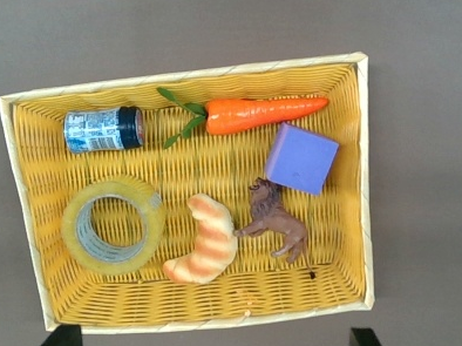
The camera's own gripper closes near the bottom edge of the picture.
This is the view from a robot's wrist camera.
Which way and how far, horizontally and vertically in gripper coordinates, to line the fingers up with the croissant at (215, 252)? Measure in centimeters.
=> Left: 2.7 centimeters; down: 7.7 centimeters
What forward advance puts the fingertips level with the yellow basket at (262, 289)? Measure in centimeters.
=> 37.9 centimeters
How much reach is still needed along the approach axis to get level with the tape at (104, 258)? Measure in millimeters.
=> 361 millimeters
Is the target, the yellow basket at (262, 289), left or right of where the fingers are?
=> Right
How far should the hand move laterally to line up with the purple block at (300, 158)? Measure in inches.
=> Right: 2.7 inches
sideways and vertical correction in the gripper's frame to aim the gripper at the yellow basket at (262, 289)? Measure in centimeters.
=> Right: 2.9 centimeters; down: 12.7 centimeters
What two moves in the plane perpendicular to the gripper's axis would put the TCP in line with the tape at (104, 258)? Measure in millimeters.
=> Left: 156 millimeters; down: 83 millimeters
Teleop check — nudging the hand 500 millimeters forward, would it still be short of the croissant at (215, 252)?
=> No
